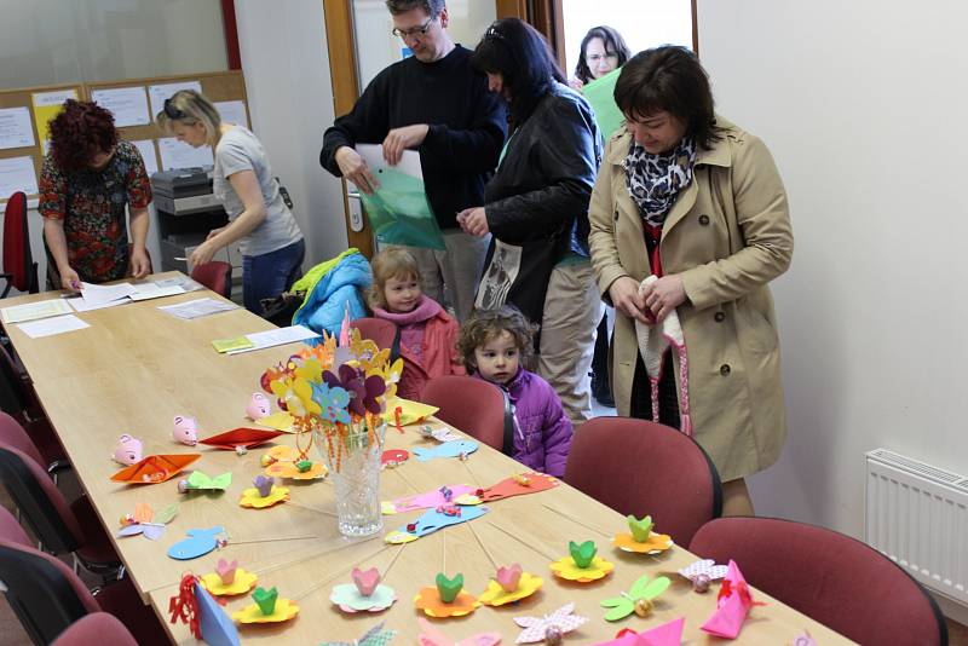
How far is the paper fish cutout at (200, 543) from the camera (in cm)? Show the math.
Edges: (167, 553), (226, 533)
True size ≈ 11.2 cm
Size in the image = √((226 - 167)² + (553 - 533)²) = 62 px
Focal length ≈ 980 px
Depth = focal length · true size / size in the image = 980 · 11.2 / 62 = 177.0 cm
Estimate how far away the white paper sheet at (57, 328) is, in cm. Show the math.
Edges: (23, 333), (85, 321)
True size ≈ 23.4 cm
Size in the image = √((85 - 23)² + (333 - 321)²) = 63 px
Depth = focal length · true size / size in the image = 980 · 23.4 / 63 = 364.0 cm
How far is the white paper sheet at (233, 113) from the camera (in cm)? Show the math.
Edges: (213, 105), (245, 105)
True size ≈ 20.7 cm
Size in the image = 245 - 213 = 32 px
Depth = focal length · true size / size in the image = 980 · 20.7 / 32 = 633.9 cm
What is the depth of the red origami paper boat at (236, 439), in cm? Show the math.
Edges: (198, 442), (283, 434)
True size ≈ 19.7 cm
Size in the image = √((283 - 198)² + (442 - 434)²) = 85 px
Depth = focal length · true size / size in the image = 980 · 19.7 / 85 = 227.1 cm
